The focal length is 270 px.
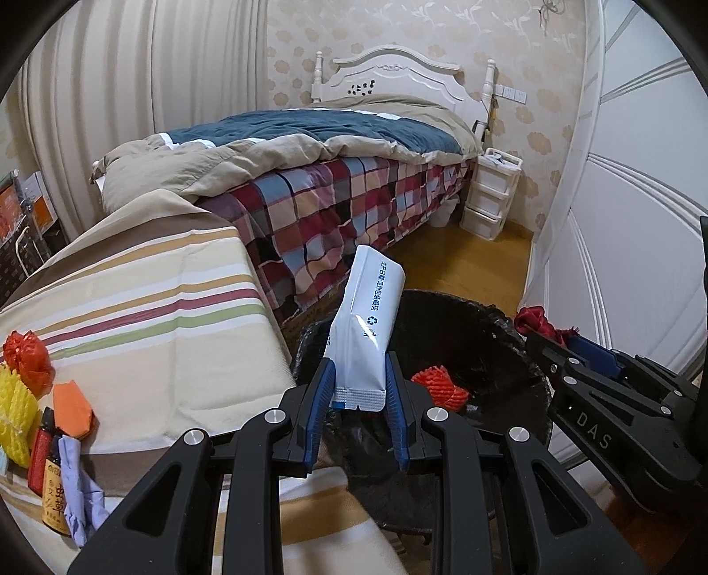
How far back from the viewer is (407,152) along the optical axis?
772mm

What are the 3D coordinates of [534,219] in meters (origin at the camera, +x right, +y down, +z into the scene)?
(1.340, -0.583, 1.657)

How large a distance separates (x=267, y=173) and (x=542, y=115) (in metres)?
1.898

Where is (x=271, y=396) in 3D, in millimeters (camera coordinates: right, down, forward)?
(-48, 57, 143)

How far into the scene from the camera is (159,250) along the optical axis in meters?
0.243

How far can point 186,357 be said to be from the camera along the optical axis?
15.5cm

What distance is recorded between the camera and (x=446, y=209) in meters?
1.570

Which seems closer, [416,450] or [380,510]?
[416,450]

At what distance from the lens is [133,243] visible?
0.244m

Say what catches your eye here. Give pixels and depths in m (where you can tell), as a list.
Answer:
- striped tablecloth (146, 319): 0.174 m
- lilac wrapper (79, 486)
- yellow foam net (13, 411)
- small bottle (55, 500)
- orange foam net (437, 389)
- white milk-powder pouch (367, 327): 0.123 m

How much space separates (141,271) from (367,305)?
0.804ft

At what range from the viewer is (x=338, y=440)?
25.5 cm

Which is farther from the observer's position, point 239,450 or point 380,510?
point 380,510

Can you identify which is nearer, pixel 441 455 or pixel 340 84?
pixel 441 455

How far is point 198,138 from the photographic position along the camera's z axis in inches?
26.26

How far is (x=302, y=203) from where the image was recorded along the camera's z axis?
0.545 metres

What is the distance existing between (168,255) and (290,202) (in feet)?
1.057

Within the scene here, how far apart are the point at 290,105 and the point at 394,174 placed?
2.093 metres
